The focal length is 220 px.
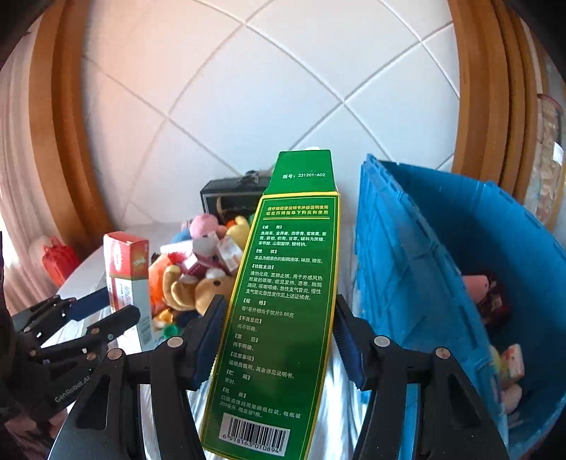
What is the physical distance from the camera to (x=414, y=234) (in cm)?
20.2

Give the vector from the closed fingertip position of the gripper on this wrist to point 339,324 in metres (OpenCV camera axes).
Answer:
(0.027, 0.003, -0.033)

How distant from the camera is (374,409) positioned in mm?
44

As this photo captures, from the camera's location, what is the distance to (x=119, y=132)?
656 millimetres

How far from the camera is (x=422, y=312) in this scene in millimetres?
145

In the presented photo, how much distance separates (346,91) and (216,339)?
768 mm

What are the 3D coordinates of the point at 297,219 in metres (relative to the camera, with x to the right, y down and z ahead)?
(0.012, -0.013, 0.135)

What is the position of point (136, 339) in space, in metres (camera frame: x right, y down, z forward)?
(-0.124, 0.085, 0.146)

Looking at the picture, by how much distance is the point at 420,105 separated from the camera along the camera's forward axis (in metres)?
0.558

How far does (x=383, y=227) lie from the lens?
0.287 meters

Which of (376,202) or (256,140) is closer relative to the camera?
(376,202)

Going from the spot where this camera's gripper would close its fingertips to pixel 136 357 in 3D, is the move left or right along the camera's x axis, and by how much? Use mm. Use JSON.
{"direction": "left", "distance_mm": 60}

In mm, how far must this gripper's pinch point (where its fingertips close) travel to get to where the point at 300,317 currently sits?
32

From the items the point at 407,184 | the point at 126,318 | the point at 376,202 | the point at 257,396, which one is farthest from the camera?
the point at 407,184

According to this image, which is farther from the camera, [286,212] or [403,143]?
[403,143]

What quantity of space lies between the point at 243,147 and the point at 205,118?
178 millimetres

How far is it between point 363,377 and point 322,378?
0.077ft

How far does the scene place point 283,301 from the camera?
10.5cm

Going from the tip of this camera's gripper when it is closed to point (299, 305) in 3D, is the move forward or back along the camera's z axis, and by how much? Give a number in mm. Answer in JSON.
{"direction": "back", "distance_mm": 27}

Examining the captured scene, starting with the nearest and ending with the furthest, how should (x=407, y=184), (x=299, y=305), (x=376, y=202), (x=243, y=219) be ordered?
1. (x=299, y=305)
2. (x=376, y=202)
3. (x=407, y=184)
4. (x=243, y=219)

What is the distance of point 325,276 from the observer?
4.26 inches

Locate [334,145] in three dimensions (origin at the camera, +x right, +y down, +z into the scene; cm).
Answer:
(19.2, -33.0, 68.8)

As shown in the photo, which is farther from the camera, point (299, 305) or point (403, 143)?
point (403, 143)

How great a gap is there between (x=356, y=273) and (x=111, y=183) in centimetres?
109.0

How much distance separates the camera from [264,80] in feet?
1.885

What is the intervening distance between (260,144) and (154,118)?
0.438 metres

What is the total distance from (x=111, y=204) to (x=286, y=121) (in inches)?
35.83
